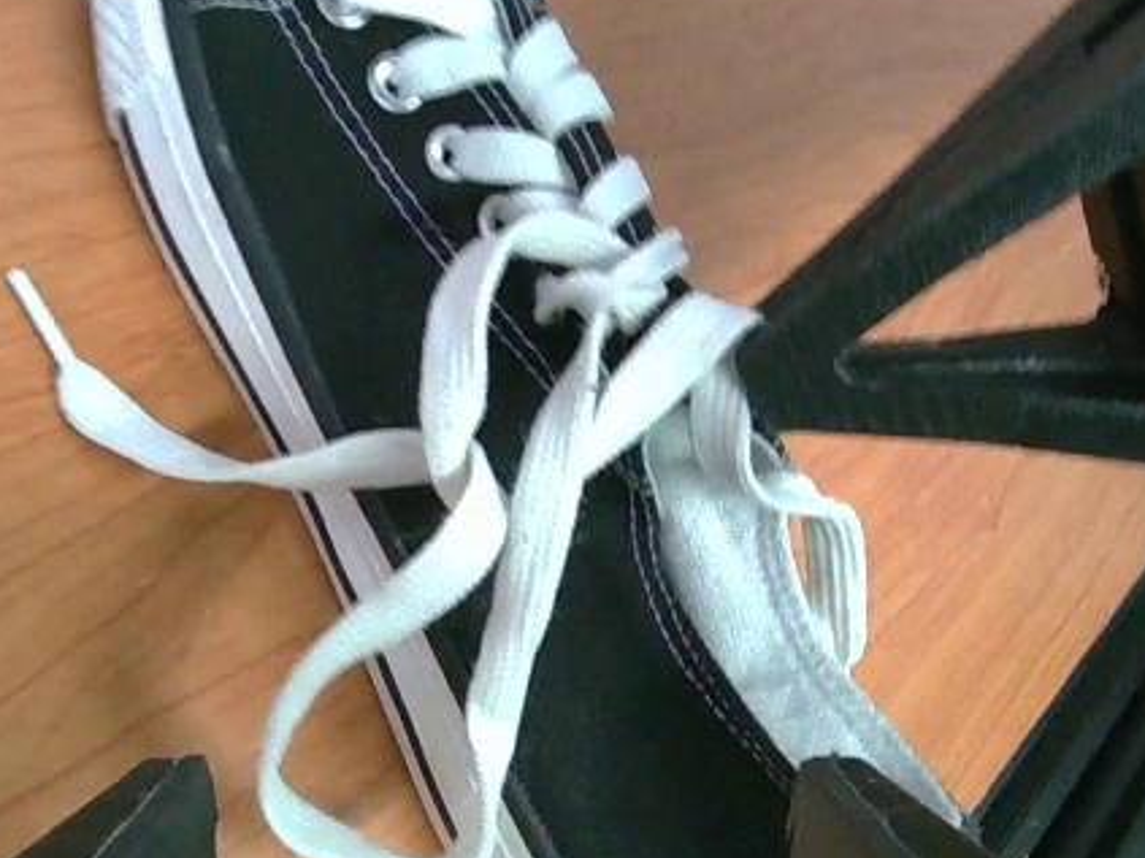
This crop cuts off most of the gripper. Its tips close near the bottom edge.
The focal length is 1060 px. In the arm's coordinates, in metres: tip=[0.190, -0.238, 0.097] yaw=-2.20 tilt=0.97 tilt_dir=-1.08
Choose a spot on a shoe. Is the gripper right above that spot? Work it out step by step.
Shoe: at (323, 142)
Spot straight below the gripper: (208, 852)
Offset right in the picture: about -0.002 m
Offset up in the picture: about 0.113 m
Picture right, in the arm's axes = (cos(yaw), sin(yaw)) = (cos(-2.20), sin(-2.20)) = (-0.589, -0.808)
Picture up, in the arm's axes = (-sin(yaw), cos(yaw)) = (0.808, -0.589)
Move = offset right * picture right + offset up * picture up = -0.002 * (-0.589, -0.808) + 0.113 * (0.808, -0.589) = (0.092, -0.065) m
Goal = tip + move = (0.190, -0.238) + (0.092, -0.065) = (0.282, -0.303) m
Distance to move = sqrt(0.092^2 + (-0.065)^2) = 0.113 m
Lined up (within 0.02 m)? 0.113 >= 0.02, so no
